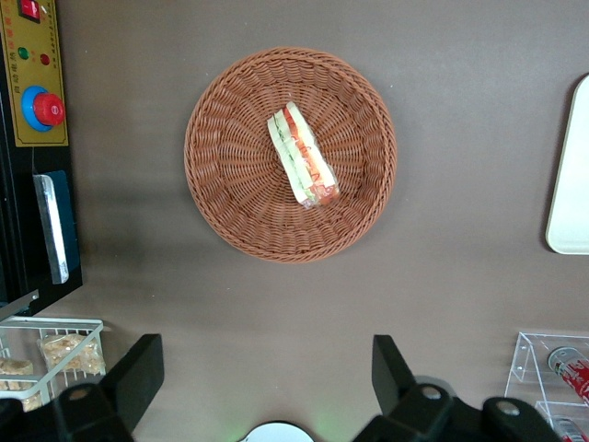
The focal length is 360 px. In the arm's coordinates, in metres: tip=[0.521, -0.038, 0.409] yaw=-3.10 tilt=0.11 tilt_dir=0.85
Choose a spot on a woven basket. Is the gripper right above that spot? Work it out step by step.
Woven basket: pixel (237, 181)
Where the gripper would land: (307, 196)
Error right in the picture ≈ -0.105 m
Error up in the picture ≈ 0.024 m
Picture right, in the arm's axes = (cos(yaw), sin(yaw)) = (cos(-3.10), sin(-3.10)) = (-0.999, -0.042)
Picture up, in the arm's axes = (-sin(yaw), cos(yaw)) = (0.042, -0.999)
Move = error right * picture right + error up * picture up = -0.105 * (-0.999, -0.042) + 0.024 * (0.042, -0.999) = (0.106, -0.020) m
Target = tip + move = (0.521, -0.038) + (0.106, -0.020) = (0.627, -0.058) m
Length of the move = sqrt(0.106^2 + (-0.020)^2) = 0.108 m
Lined up (within 0.02 m)? 0.108 >= 0.02, so no
